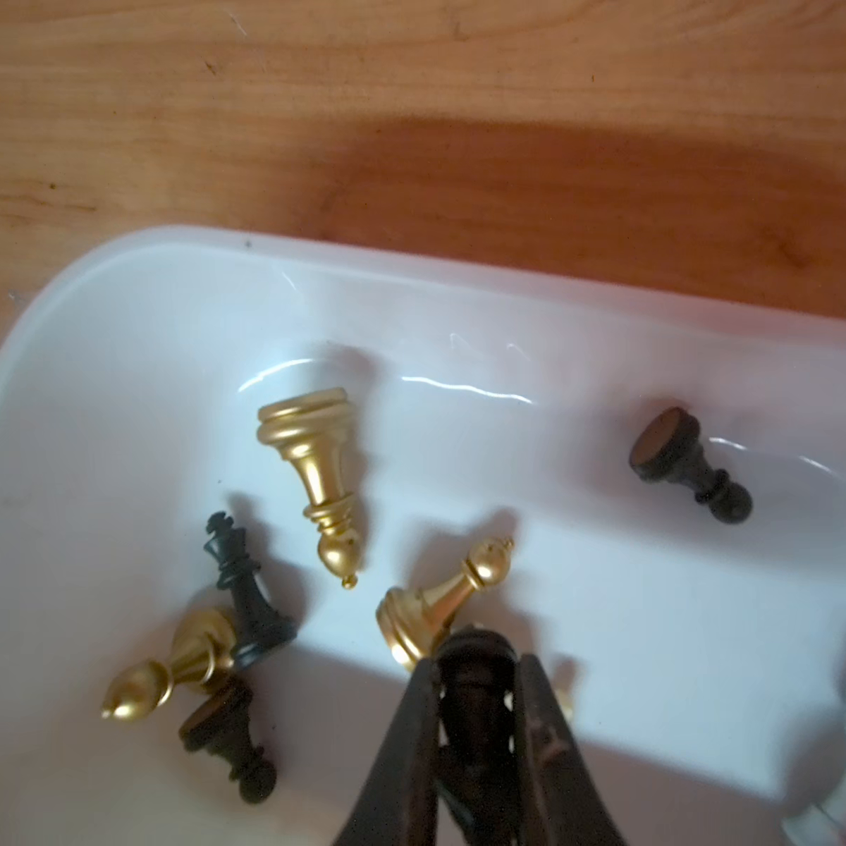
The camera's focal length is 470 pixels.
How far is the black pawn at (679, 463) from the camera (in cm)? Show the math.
Real size: about 3.2 cm
Opposite edges: (650, 423), (719, 520)
Size in the image = sqrt((719 - 650)^2 + (520 - 423)^2) = 119 px
Depth = focal length * real size / size in the image = 470 * 3.2 / 119 = 12.6 cm
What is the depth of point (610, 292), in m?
0.084
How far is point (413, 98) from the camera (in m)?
0.170
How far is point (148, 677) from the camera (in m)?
0.130
